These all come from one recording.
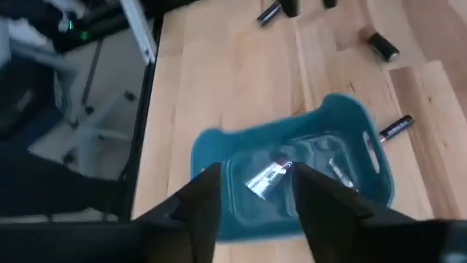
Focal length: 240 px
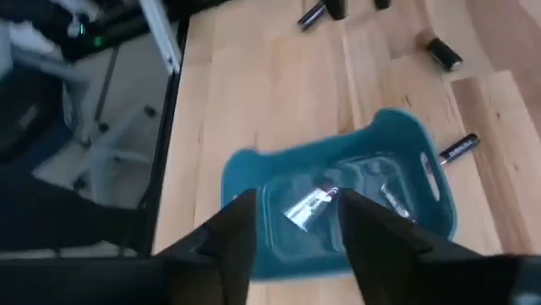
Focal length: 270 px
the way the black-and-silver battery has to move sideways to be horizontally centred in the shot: left.
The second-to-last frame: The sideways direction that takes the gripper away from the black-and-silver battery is left.
